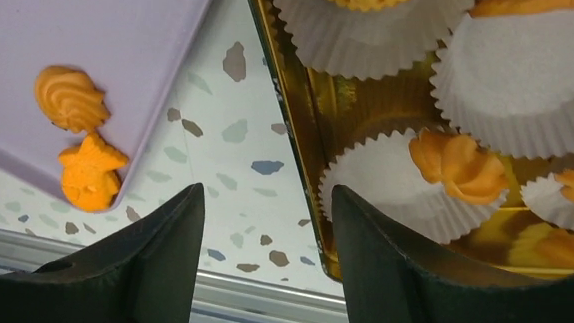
1. Is the swirl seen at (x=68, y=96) narrow enough to fit in the gripper, which opens to 2cm? Write 1 for yes and 0 for no.
0
2. left or right: which way should the swirl move to be centred horizontally in the shot?
Right
